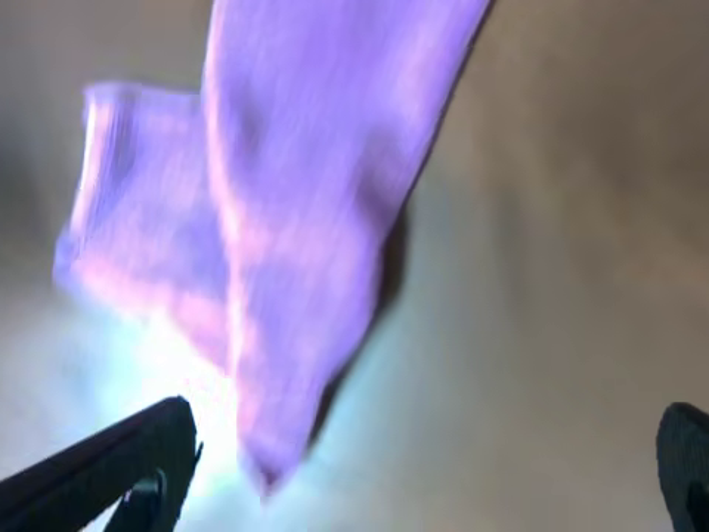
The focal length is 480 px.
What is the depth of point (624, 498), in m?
0.259
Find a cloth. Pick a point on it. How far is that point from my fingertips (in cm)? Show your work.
Where the fingertips would meet: at (419, 440), depth ≈ 9.5 cm
Cloth: at (250, 178), depth ≈ 24.3 cm
Forward = object depth − fingertip depth = 24.3 − 9.5 = 14.8 cm
Right of the fingertips ≈ -8.6 cm
Down from the fingertips ≈ -7.8 cm
Straight-line distance = √(forward² + right² + down²) = √(14.8² + (-8.6)² + (-7.8)²) = 18.8 cm
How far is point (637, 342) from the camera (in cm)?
24.3
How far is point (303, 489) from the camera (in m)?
0.278
